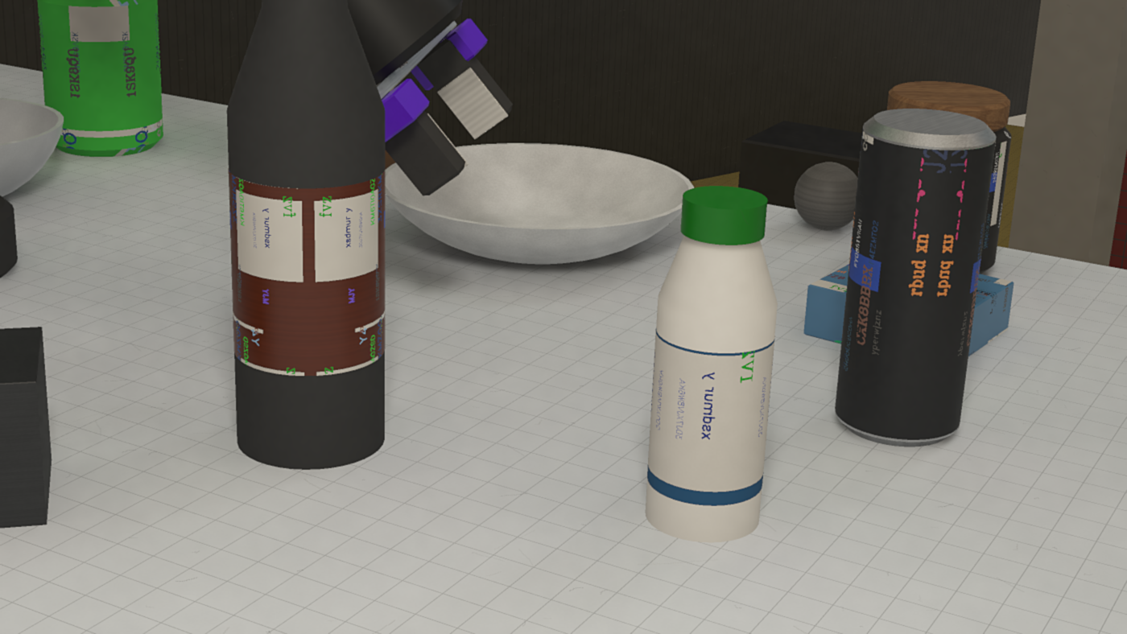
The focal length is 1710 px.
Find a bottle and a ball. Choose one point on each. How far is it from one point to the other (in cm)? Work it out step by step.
Bottle: pixel (712, 371), depth ~ 60.6 cm
Ball: pixel (827, 195), depth ~ 98.3 cm
Difference in the image plane ~ 13.3 cm
Depth difference = 98.3 - 60.6 = 37.7 cm
Distance = sqrt(difference in the image plane**2 + depth difference**2) = sqrt(13.3**2 + 37.7**2) = 40.0 cm
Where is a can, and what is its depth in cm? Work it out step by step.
Pixel: (913, 274)
Edges: (898, 446), (931, 110)
Size in pixels = sqrt((931 - 898)**2 + (446 - 110)**2) = 338 px
Real size ~ 13.9 cm
Depth = focal length * real size / size in pixels = 1710 * 13.9 / 338 = 70.3 cm
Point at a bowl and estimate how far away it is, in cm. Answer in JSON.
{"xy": [543, 202], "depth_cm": 101.4}
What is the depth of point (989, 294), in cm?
82.6
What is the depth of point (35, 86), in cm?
127.9
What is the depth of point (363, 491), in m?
0.658
